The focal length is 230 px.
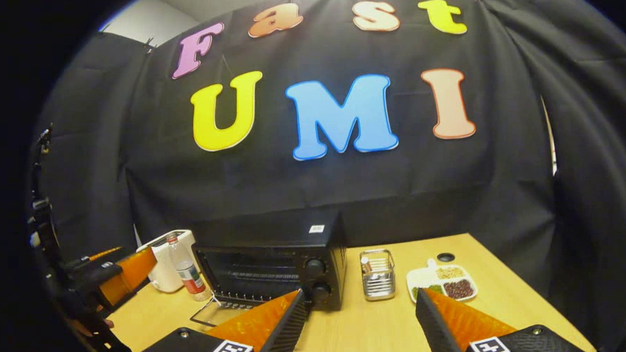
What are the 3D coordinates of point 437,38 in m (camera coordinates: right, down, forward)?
(0.432, -0.635, 0.624)

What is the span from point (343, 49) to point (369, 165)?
49.1 centimetres

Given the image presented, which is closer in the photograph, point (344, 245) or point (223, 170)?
point (344, 245)

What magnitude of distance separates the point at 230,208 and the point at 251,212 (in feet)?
0.29

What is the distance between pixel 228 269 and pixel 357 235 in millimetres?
429

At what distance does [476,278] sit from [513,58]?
953 millimetres

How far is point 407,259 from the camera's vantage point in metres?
0.56

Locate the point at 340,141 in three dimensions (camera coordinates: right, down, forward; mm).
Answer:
(84, -126, 706)

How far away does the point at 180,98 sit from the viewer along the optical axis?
820 millimetres

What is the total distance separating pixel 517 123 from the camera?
0.55 metres

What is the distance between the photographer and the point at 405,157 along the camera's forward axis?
2.205 ft

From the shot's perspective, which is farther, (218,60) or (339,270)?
(218,60)

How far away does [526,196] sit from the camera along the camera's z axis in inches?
21.46

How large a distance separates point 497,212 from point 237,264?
0.87 m

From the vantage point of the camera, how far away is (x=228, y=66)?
77.0 centimetres

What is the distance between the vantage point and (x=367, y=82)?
2.230ft

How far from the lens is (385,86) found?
67.0 centimetres

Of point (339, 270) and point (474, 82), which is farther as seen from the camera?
point (474, 82)

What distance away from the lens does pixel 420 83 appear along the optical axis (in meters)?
0.65

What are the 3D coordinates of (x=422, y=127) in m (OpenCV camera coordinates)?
(0.344, -0.187, 0.656)

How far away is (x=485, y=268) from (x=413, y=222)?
1.020 ft
